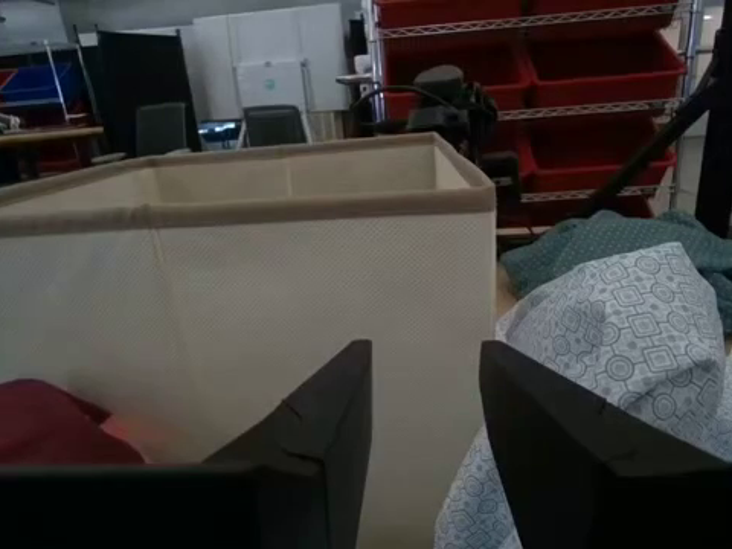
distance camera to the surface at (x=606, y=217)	59.0cm
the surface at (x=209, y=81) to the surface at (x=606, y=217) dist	461.1cm
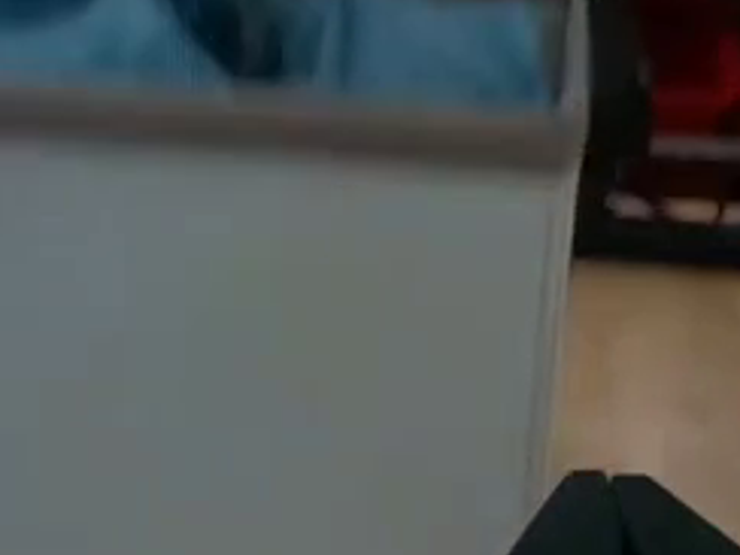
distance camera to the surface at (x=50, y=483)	20.8cm
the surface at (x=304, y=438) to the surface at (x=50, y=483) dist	5.3cm
